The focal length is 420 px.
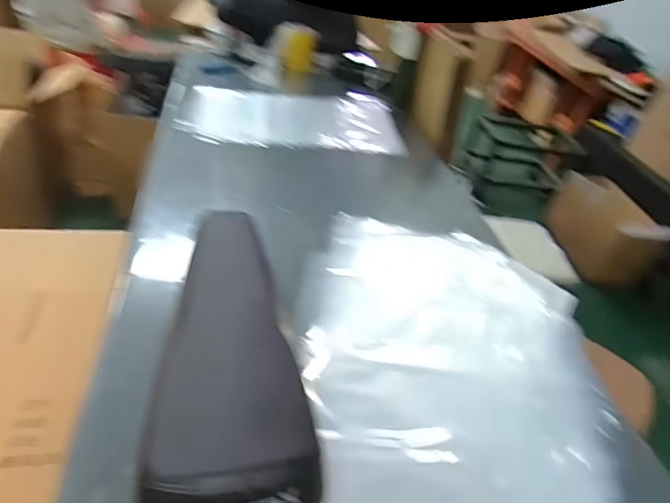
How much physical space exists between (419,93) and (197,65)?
30.56 inches

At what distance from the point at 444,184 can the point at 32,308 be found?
1095mm

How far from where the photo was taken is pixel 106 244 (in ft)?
3.122

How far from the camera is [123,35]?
233.7 cm

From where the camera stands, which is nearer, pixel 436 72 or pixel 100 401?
pixel 100 401

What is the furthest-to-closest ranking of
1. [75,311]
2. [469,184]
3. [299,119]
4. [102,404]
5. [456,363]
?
[469,184] → [299,119] → [75,311] → [456,363] → [102,404]

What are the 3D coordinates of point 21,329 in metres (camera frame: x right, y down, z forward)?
(-0.649, 0.162, 0.866)

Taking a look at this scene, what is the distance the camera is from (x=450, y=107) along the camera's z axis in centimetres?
126.6

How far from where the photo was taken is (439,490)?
1.846 feet

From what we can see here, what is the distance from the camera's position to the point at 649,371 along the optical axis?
6.759ft

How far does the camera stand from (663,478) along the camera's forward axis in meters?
0.584

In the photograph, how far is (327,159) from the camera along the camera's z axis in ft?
3.618

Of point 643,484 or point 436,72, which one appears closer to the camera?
point 643,484

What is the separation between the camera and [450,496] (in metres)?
0.553

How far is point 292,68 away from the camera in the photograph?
5.454 feet

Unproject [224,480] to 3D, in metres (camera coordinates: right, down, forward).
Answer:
(-0.095, 0.198, 0.365)

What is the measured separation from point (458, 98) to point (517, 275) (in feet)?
1.989

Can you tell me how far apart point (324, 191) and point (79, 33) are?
1837mm

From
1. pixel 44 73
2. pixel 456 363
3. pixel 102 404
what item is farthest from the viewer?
pixel 44 73

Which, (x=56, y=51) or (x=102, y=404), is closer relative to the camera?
(x=102, y=404)

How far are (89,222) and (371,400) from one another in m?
1.664

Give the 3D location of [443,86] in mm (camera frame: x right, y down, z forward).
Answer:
(321, -489, 1260)

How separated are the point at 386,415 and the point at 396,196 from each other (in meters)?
0.838
